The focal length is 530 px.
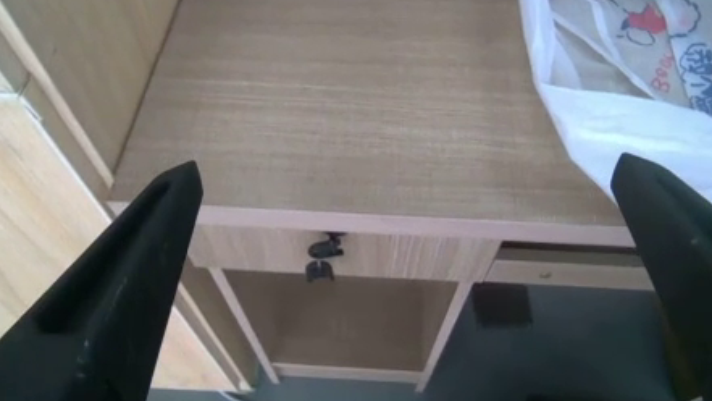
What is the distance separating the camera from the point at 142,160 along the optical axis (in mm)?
408

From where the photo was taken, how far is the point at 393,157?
41.4cm

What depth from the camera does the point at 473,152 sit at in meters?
0.42

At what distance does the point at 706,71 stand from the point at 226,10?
17.22 inches

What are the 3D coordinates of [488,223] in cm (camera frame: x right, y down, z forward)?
(9.7, 1.7, 38.9)

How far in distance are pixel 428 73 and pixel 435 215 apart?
0.15 meters

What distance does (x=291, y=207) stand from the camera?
1.274ft

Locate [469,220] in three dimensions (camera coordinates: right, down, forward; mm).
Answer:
(82, 15, 387)

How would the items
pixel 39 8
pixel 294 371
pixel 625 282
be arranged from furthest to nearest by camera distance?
pixel 294 371, pixel 625 282, pixel 39 8

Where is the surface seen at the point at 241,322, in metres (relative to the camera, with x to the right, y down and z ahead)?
(-0.150, 0.160, 0.694)

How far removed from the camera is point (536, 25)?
1.220 feet

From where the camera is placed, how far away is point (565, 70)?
44.9 cm

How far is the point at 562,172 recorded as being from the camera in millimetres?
413

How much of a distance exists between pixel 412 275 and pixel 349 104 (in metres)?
0.17

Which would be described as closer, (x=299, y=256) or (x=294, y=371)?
(x=299, y=256)

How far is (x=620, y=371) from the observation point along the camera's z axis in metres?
1.00

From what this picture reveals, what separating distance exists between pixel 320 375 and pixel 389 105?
2.209ft

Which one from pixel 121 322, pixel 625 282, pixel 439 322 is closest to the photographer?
pixel 121 322

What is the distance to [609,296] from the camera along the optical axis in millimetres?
1089

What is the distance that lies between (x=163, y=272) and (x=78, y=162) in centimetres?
30.4

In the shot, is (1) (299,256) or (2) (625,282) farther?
(2) (625,282)

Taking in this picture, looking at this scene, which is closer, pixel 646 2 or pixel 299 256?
pixel 299 256

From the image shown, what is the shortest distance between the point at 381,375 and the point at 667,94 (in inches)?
26.21
